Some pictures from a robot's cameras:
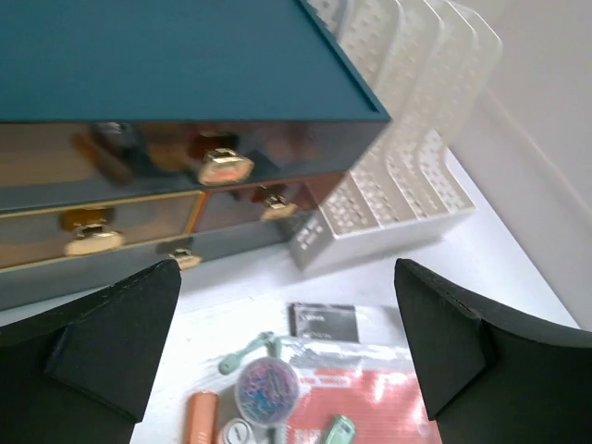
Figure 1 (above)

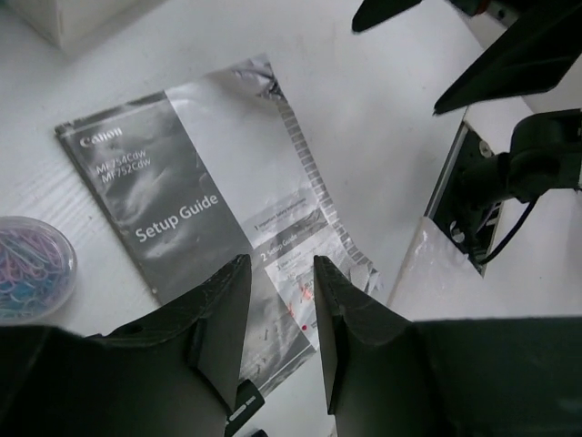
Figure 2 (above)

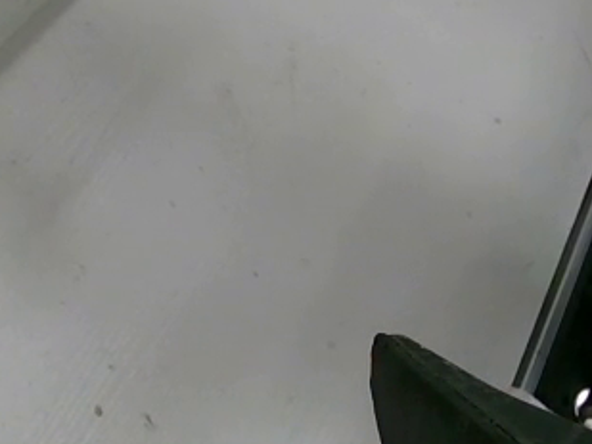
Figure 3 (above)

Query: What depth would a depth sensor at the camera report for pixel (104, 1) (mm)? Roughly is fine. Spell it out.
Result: four hundred seventy-six millimetres
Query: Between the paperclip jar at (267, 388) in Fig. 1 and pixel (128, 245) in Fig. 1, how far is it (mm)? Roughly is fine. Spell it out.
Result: one hundred eighty-four millimetres
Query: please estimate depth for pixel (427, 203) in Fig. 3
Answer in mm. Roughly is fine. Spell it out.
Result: five hundred nineteen millimetres
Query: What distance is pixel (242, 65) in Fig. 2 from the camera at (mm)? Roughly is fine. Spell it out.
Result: three hundred eleven millimetres
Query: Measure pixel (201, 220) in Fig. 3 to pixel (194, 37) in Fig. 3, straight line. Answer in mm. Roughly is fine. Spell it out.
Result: one hundred thirty-two millimetres
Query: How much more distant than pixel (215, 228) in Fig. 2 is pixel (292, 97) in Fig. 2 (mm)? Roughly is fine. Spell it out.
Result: eighty-seven millimetres
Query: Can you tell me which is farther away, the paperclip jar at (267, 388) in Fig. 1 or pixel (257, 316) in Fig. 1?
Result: pixel (257, 316) in Fig. 1
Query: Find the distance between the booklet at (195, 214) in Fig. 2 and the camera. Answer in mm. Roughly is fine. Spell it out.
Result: two hundred ninety millimetres
